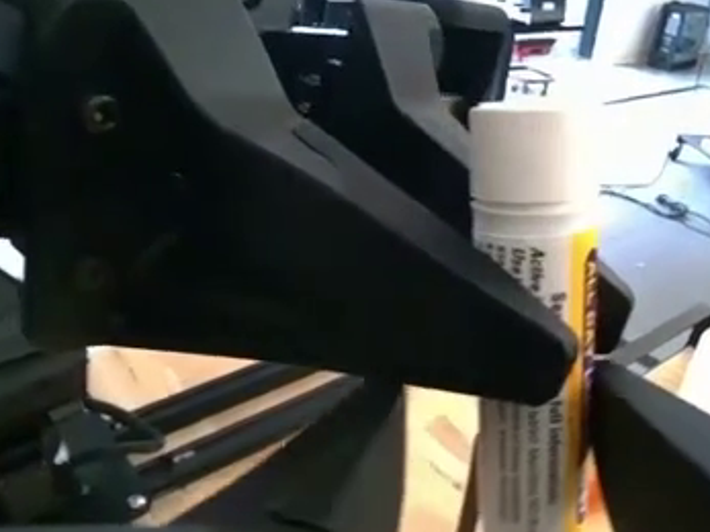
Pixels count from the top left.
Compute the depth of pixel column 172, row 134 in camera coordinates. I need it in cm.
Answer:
9.7 centimeters
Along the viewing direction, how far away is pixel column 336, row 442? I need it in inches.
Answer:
3.0 inches
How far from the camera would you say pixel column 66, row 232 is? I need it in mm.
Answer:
108 millimeters
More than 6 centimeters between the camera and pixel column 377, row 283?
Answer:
Yep
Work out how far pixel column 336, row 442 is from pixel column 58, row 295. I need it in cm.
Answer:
5.9 centimeters
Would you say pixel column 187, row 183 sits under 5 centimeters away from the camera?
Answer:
Nope
